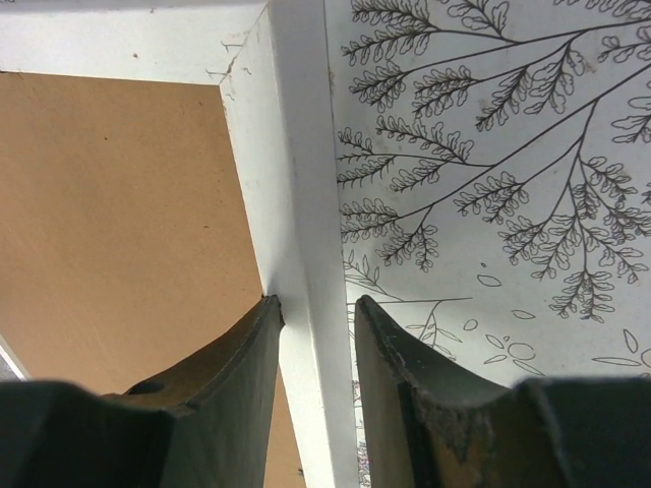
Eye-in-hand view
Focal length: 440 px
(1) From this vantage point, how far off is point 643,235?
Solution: Roughly 106mm.
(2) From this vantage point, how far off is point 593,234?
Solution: Roughly 112mm.
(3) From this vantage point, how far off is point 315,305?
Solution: Roughly 148mm.
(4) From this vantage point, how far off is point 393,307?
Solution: Roughly 160mm.
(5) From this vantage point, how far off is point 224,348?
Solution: Roughly 95mm.
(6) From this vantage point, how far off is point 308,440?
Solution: Roughly 198mm.
